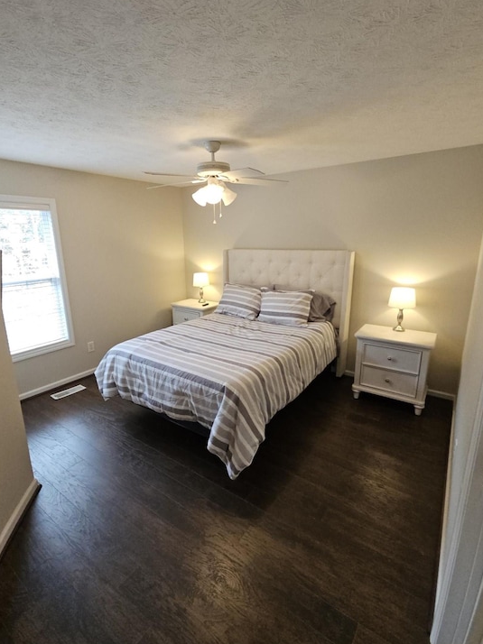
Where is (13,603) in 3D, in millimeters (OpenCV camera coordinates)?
(-1047, 1287, 1401)

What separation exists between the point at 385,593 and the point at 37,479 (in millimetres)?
2185

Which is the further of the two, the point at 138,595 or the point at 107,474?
the point at 107,474

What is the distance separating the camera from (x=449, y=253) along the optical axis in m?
2.99

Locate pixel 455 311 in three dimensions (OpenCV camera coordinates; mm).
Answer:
(2023, -106, 3041)

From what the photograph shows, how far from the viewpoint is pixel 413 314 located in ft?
10.7

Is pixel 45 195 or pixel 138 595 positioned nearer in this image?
pixel 138 595

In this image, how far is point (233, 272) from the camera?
4.24m

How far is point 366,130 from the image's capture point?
7.33 feet

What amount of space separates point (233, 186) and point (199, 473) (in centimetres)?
340

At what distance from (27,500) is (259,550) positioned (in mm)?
1468

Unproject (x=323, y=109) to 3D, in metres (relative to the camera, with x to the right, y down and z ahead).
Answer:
(0.48, -1.27, 1.84)

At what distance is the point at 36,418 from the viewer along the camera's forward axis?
2839 mm

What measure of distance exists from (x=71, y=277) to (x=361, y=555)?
3.55 m

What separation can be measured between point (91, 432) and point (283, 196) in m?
3.25

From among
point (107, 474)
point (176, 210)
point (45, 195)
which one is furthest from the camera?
point (176, 210)

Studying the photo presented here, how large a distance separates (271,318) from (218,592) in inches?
96.3

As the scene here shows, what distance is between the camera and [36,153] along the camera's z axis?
2.65 meters

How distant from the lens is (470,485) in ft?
3.54

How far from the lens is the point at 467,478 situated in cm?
115

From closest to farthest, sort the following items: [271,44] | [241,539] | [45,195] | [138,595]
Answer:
[271,44] → [138,595] → [241,539] → [45,195]

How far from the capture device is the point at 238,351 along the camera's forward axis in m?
2.65

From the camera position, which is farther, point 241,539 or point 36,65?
point 241,539
